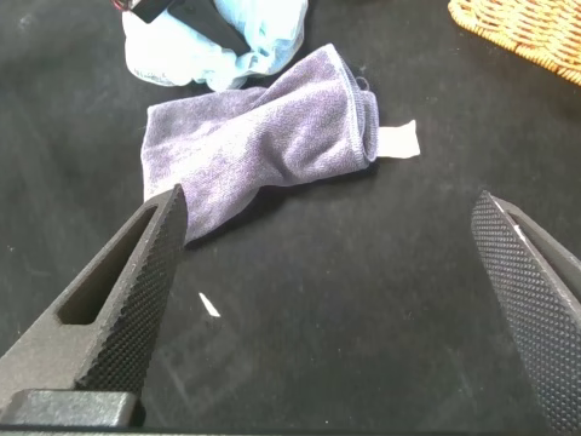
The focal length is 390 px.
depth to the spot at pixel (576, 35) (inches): 9.0
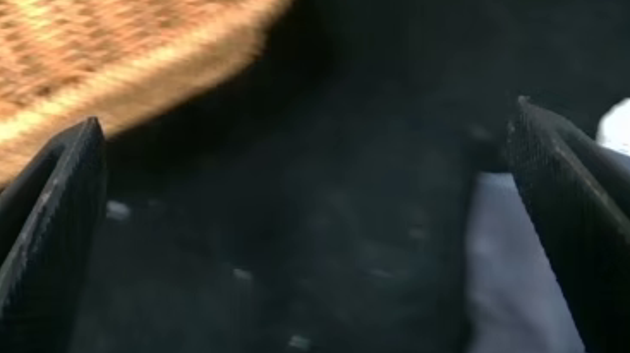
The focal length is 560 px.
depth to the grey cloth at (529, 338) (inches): 9.7
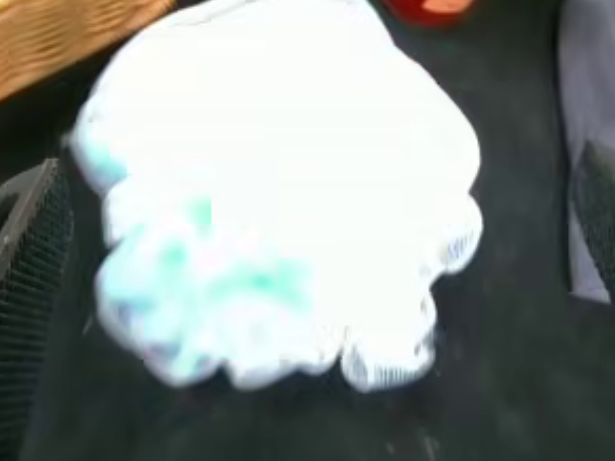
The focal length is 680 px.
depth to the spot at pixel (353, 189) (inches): 7.9
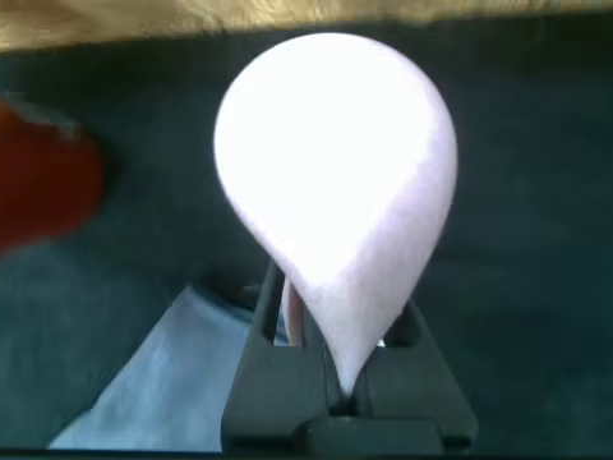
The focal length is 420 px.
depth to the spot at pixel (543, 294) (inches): 7.6
